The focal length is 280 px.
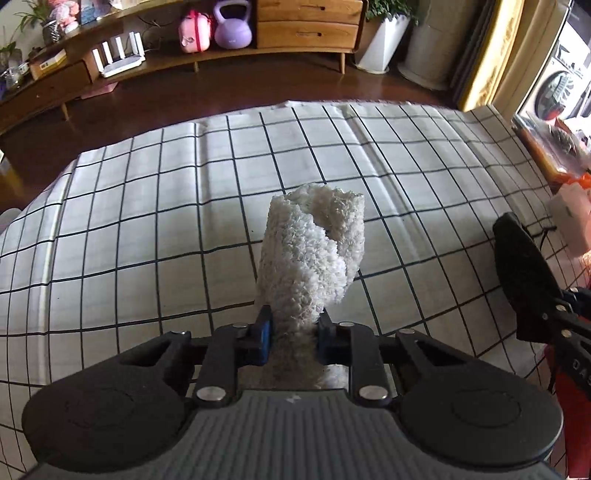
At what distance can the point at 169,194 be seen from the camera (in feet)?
0.751

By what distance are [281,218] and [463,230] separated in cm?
19.1

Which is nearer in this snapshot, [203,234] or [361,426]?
[361,426]

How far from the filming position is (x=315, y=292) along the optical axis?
132mm

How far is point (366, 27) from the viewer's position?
1.025 metres

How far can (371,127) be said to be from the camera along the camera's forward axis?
0.963ft

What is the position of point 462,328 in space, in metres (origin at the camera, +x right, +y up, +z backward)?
(0.137, -0.067, -0.187)

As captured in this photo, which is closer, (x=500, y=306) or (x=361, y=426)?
(x=361, y=426)

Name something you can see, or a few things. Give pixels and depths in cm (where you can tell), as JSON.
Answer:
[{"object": "checked cloth", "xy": [147, 221], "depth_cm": 21.5}, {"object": "black cap", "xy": [524, 273]}, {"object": "fluffy white hat", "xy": [310, 254], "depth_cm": 14.0}]

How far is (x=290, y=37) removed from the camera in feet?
3.378

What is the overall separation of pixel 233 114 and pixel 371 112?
170 millimetres

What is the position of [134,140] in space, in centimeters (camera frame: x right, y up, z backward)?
(-17.9, 11.9, -26.1)

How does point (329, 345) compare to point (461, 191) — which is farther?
point (461, 191)

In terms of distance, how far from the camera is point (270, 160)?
10.05 inches

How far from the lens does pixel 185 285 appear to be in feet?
0.630

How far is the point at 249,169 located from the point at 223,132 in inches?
2.50

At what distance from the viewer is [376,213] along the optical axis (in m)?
0.234

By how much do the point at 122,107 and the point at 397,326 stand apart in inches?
58.34
